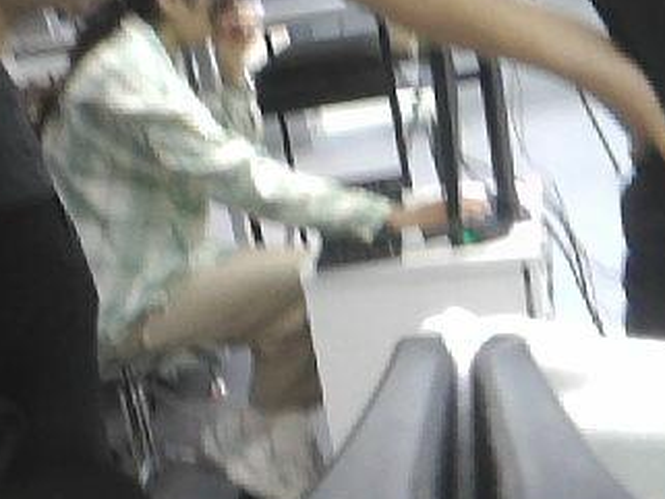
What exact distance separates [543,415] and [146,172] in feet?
6.179

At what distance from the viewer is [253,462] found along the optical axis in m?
2.343

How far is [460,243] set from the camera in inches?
69.64

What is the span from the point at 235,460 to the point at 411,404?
2338 millimetres

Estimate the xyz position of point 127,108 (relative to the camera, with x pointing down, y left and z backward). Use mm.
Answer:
(-248, 355, -1832)

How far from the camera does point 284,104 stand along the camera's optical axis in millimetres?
2667

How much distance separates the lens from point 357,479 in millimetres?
88

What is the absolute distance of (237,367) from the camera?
108.13 inches

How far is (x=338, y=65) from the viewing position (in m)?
2.585

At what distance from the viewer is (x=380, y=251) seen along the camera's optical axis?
6.055ft

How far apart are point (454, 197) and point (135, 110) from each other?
0.578 metres

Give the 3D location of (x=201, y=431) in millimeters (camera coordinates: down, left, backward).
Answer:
(433, 306, -2590)

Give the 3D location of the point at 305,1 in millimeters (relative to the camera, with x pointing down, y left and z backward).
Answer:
(-625, 70, -2553)

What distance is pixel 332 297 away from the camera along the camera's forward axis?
1.821 meters

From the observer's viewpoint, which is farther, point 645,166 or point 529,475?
point 645,166

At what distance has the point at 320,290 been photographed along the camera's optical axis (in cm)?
182.6

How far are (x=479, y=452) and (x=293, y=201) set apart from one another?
5.918 feet

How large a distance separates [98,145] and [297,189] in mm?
360

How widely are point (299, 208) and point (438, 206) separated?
25.5 cm
